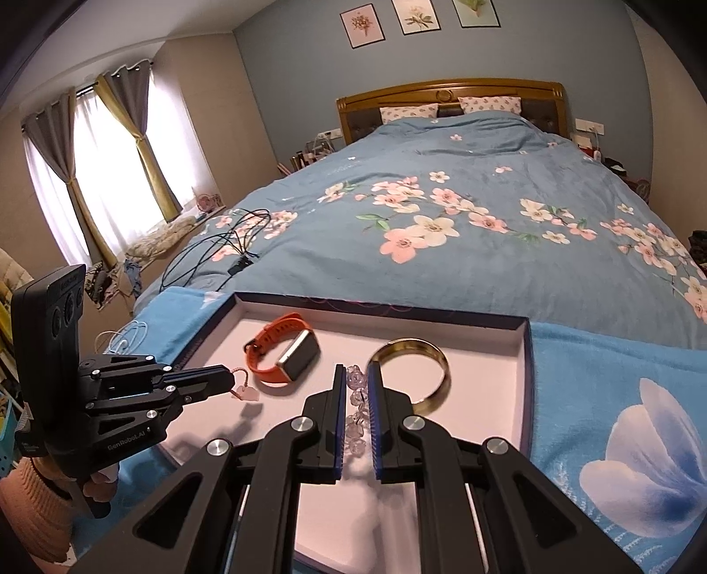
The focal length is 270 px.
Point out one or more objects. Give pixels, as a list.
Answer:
- thin pink bracelet (243, 389)

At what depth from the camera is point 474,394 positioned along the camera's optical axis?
6.59 inches

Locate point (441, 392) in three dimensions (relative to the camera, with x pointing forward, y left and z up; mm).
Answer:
(171, -58, -59)

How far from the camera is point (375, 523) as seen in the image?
0.392 ft

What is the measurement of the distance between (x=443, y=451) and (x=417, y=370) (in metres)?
0.13

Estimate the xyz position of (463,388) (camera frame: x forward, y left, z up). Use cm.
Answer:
(17.3, -7.6, -5.8)

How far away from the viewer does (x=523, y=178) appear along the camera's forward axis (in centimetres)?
68.7

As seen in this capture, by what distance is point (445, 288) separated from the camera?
36.6 cm

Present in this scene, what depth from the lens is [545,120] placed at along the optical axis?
45.64 inches

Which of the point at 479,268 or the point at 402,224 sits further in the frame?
the point at 402,224

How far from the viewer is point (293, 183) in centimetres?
114.6

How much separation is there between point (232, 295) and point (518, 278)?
14.72 inches

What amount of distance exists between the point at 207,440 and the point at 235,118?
2.83m

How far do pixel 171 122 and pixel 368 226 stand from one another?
104.78 inches

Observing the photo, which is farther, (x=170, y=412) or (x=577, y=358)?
(x=577, y=358)

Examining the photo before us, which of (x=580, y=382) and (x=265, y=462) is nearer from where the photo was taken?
(x=265, y=462)

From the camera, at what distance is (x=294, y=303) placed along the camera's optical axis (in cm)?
26.0

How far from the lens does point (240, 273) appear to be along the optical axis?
0.56 m
